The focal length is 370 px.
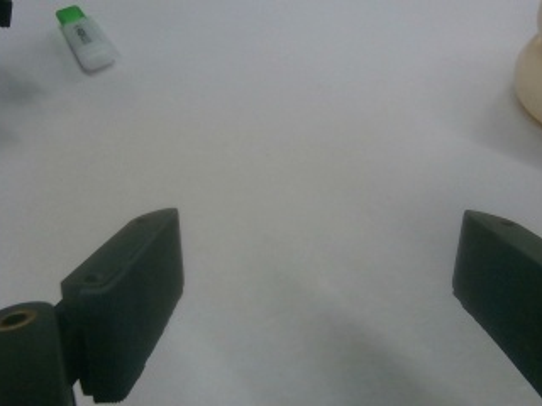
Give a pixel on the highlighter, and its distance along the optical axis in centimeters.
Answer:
(85, 38), 32.0 centimeters

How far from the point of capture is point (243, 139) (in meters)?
0.226

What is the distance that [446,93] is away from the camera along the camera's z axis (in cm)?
22.8

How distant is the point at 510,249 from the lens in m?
0.077

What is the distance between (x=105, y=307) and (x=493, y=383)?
132mm

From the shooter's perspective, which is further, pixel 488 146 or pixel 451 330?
pixel 488 146

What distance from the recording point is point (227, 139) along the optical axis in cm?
22.8

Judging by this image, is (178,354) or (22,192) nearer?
(178,354)

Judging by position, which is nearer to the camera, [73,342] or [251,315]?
[73,342]

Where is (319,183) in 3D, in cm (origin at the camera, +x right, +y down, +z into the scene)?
(2.6, -1.0, 19.5)

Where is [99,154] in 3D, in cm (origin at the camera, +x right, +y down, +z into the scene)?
(-10.7, -3.0, 23.4)

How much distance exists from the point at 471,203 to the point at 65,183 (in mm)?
224

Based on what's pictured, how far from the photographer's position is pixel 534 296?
71 millimetres

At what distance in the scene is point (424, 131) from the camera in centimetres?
21.0

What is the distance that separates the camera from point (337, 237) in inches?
6.80

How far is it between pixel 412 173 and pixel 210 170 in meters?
0.111

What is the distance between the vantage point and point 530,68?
191 millimetres

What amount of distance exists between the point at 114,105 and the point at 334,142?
0.162 metres
